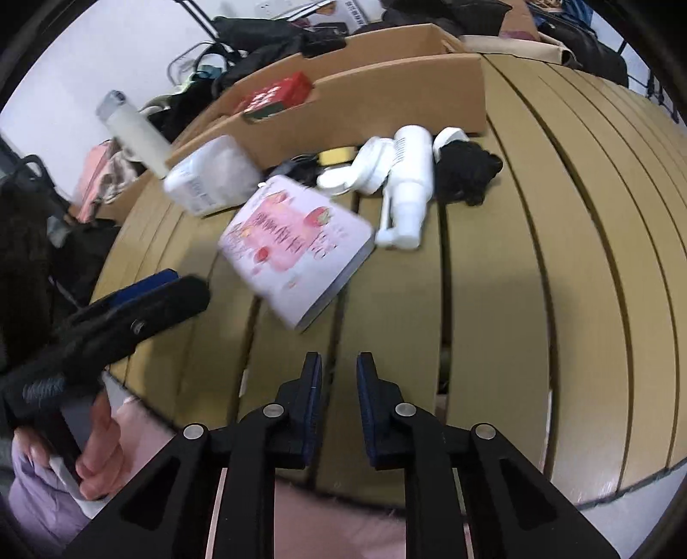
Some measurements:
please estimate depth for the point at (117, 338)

0.071 metres

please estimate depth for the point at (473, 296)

0.124 metres

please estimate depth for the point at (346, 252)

0.142 metres

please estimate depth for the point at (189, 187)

0.193 metres

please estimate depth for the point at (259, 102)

0.271 metres

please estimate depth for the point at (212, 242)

0.220 metres

